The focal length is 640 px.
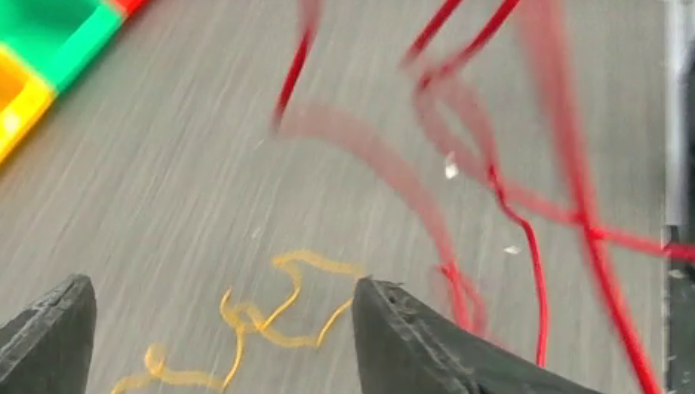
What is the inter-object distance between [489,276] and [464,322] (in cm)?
4.1

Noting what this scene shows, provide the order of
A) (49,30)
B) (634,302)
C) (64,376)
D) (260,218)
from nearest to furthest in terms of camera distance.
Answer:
(64,376) → (634,302) → (260,218) → (49,30)

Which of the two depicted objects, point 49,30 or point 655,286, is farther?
point 49,30

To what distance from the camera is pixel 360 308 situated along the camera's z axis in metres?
0.146

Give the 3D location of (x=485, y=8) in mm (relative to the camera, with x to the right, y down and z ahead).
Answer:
(128, -181, 644)

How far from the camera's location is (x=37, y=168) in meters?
0.592

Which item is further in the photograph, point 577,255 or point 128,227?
point 128,227

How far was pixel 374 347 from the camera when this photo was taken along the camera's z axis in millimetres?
133

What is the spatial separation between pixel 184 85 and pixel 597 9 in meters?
0.392

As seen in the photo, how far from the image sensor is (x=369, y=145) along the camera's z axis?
22.01 inches

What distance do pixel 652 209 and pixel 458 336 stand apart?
1.415ft

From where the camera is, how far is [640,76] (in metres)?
0.568

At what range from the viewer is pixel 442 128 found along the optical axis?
56.1cm

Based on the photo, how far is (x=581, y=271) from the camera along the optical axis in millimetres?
468

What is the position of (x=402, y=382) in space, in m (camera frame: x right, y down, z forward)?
(0.009, 0.032, 0.112)

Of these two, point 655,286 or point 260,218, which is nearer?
point 655,286

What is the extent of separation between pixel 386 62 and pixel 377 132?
0.285 feet

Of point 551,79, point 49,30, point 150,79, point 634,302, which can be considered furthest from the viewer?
point 49,30

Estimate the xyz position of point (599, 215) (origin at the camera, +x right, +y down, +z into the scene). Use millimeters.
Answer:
(178, 14, 493)

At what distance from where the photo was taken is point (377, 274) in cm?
48.4

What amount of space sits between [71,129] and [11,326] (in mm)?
568

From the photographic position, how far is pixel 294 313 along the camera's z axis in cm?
47.1

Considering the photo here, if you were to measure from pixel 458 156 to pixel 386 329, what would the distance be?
0.429m
